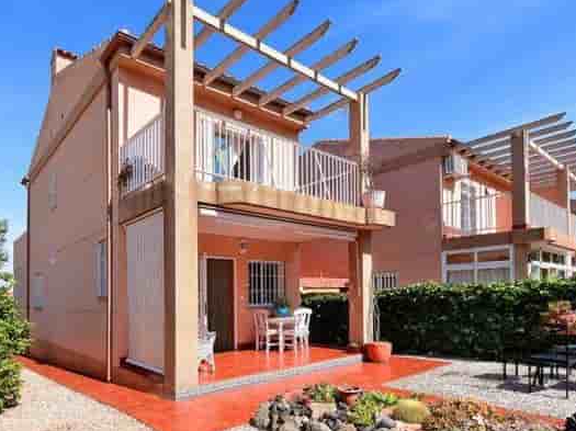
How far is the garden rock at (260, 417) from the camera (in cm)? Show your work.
Edge pixels: (270, 402), (256, 427)
Physical size ≈ 35.9 cm
Size in pixels = √((270 − 256)² + (427 − 402)²) = 29 px
Focal length ≈ 490 px
Depth = focal length × physical size ÷ size in pixels = 490 × 35.9 ÷ 29 = 606.6 cm
